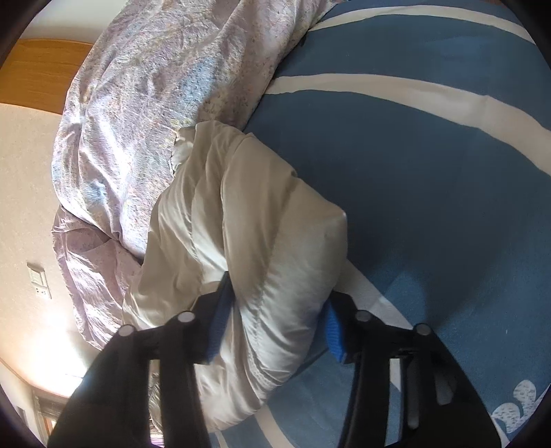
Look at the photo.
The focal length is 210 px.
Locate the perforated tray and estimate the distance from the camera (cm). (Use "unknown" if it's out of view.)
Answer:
unknown
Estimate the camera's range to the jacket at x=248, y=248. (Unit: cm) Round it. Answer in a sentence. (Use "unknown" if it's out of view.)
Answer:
The camera's distance to the jacket at x=248, y=248 comes out to 9 centimeters.
